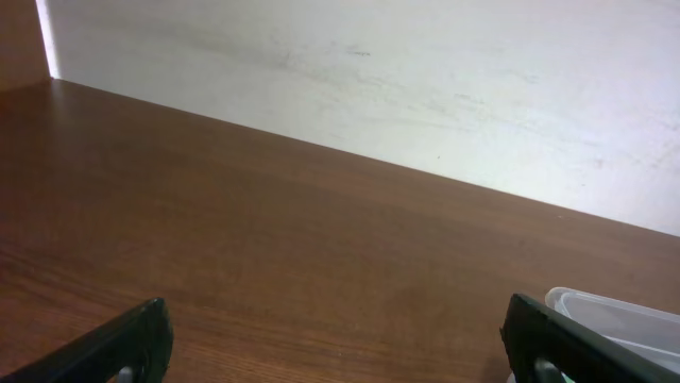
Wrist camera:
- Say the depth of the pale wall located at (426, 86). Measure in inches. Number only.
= 22.4
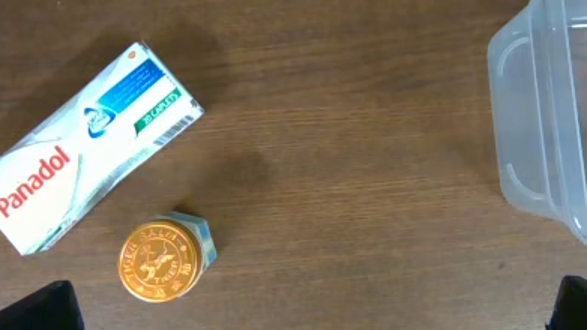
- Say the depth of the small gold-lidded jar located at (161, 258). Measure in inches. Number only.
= 9.5
